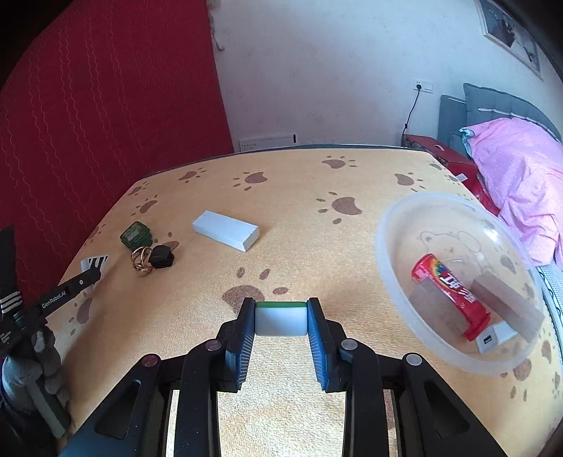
Straight-line distance, the point at (231, 205) to the black holder at (162, 256): 0.129 meters.
The point at (218, 114) appears at a camera distance of 1.142 meters.
As for the black holder at (162, 256) and the point at (372, 388), the farther away is the black holder at (162, 256).
